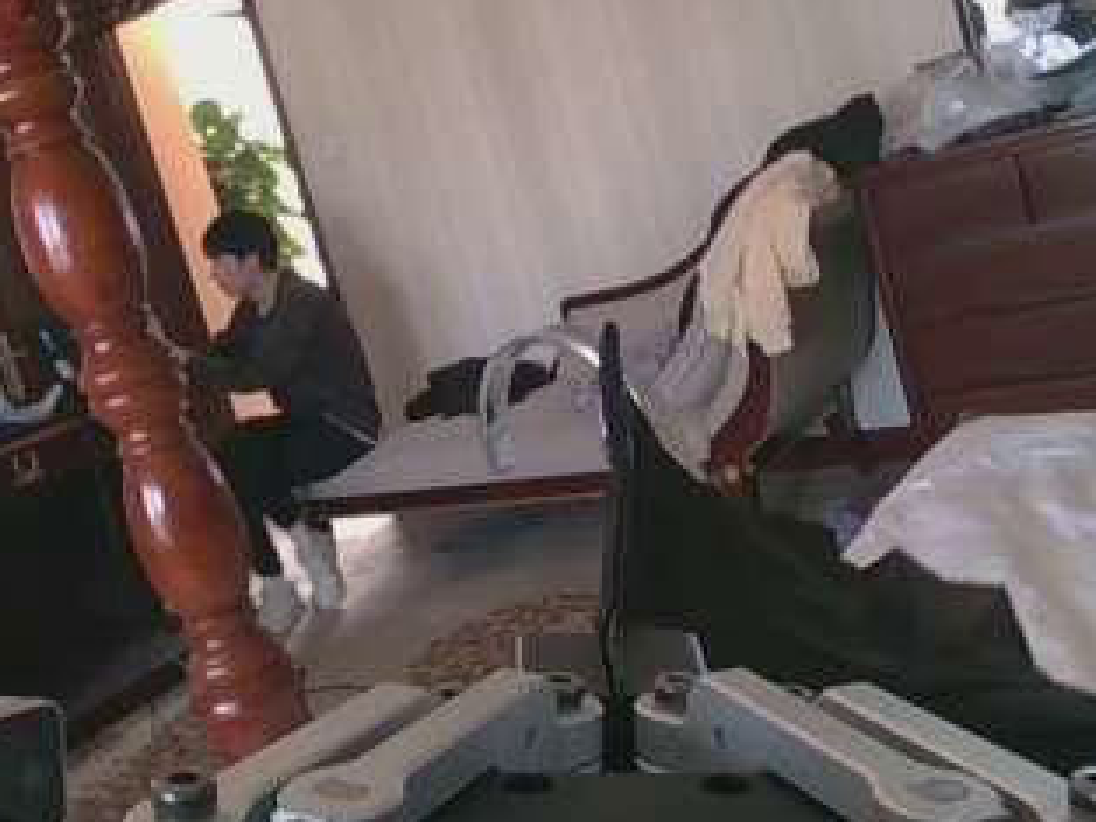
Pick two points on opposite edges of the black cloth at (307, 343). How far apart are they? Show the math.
Real size ≈ 40.6 cm
Edge pixels: (280, 411), (328, 294)
Apparent size = √((328 − 280)² + (411 − 294)²) = 126 px
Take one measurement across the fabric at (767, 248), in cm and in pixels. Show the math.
Real size ≈ 48.5 cm
Edge pixels: (729, 344), (805, 156)
Apparent size = √((805 − 729)² + (344 − 156)²) = 203 px
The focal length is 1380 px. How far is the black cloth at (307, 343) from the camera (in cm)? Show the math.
Depth = focal length × real size / apparent size = 1380 × 40.6 / 126 = 444.7 cm
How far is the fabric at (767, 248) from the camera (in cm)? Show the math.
Depth = focal length × real size / apparent size = 1380 × 48.5 / 203 = 329.7 cm
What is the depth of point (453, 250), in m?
4.703
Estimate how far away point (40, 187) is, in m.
0.976
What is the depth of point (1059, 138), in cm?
308.3
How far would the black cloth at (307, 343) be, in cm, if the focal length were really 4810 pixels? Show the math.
Depth = focal length × real size / apparent size = 4810 × 40.6 / 126 = 1549.9 cm
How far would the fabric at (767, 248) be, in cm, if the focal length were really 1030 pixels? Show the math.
Depth = focal length × real size / apparent size = 1030 × 48.5 / 203 = 246.1 cm
